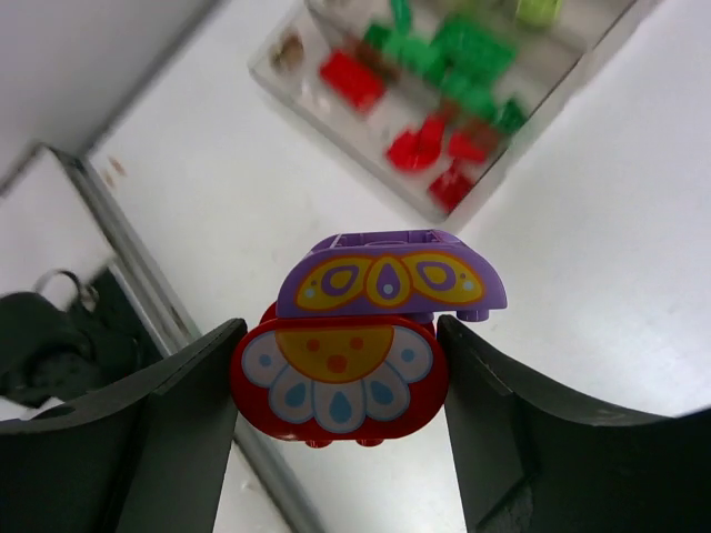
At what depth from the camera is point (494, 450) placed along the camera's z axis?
0.09 m

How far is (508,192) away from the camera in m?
0.36

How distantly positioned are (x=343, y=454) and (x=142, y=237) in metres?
0.32

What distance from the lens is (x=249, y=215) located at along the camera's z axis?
1.467ft

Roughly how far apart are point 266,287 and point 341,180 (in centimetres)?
12.6

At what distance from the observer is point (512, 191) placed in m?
0.36

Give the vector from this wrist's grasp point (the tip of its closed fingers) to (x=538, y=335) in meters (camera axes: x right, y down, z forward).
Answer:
(0.145, 0.032, 0.191)

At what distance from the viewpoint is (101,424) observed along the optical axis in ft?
0.21

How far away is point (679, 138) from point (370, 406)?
1.153 ft

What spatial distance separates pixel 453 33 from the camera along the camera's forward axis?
378mm

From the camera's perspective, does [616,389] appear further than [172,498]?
Yes

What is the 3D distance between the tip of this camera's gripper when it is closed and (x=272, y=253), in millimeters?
295

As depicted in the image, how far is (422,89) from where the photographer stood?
374mm

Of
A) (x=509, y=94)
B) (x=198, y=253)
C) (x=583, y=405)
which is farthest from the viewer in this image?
(x=198, y=253)

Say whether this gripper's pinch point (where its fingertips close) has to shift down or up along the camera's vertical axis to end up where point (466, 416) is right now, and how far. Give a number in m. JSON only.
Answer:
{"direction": "down", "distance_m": 0.017}

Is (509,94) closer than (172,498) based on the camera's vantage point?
No

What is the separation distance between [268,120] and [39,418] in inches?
16.88

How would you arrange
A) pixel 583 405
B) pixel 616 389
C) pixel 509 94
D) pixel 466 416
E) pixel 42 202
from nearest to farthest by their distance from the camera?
pixel 583 405 → pixel 466 416 → pixel 616 389 → pixel 509 94 → pixel 42 202

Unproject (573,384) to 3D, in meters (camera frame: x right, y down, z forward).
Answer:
(0.162, 0.086, 0.327)

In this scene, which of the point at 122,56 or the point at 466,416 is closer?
the point at 466,416

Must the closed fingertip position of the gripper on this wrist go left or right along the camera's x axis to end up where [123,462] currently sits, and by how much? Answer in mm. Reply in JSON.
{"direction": "left", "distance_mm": 32}

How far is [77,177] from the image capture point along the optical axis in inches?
21.55

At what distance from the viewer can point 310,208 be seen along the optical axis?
0.42 metres

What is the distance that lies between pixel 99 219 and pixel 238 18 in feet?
0.93

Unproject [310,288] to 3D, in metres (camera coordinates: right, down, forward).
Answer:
(-0.013, 0.005, 0.116)

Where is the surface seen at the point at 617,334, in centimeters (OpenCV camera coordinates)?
(19.2, 4.8, 32.3)

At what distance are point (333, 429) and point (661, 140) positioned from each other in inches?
13.94
